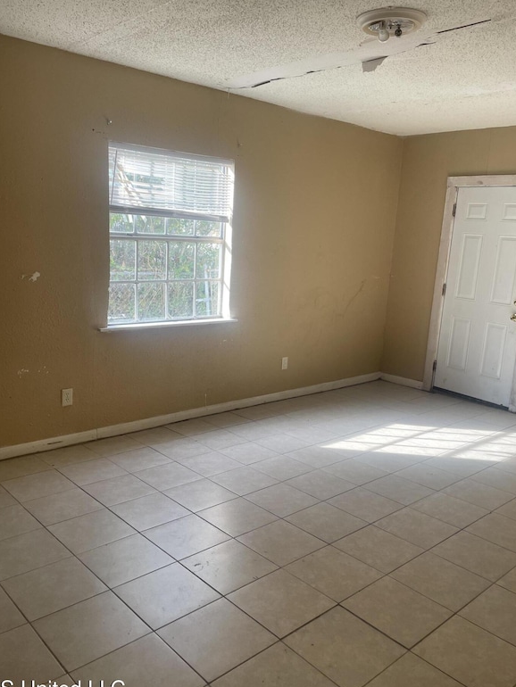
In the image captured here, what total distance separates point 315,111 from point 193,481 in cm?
317

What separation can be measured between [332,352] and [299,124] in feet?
6.93

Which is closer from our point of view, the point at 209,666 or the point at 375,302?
the point at 209,666

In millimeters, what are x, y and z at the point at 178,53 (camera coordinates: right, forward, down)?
(-466, 3261, -1688)

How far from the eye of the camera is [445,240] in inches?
212

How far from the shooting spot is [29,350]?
345 centimetres

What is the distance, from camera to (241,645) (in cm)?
200

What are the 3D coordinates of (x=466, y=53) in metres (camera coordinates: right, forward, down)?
(1.13, 3.04, -1.57)

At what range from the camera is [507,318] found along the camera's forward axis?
16.5 ft

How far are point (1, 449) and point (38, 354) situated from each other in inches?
24.3

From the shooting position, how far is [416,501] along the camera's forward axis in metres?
3.20

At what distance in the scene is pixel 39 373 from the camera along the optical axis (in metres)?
3.52

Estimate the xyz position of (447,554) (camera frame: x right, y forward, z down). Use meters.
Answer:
(0.90, 2.67, 1.00)

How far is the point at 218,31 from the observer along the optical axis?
285 centimetres

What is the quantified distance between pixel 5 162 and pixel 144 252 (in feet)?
3.44

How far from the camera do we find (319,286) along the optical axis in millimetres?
5179

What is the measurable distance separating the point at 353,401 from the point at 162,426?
1872 mm

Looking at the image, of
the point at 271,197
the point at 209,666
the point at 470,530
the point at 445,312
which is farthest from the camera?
the point at 445,312

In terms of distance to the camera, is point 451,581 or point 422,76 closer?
point 451,581

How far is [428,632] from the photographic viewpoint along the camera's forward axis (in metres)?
2.13

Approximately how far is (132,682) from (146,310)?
2.63m

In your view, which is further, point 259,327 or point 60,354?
point 259,327

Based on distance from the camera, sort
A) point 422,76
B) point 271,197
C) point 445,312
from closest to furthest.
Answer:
point 422,76
point 271,197
point 445,312
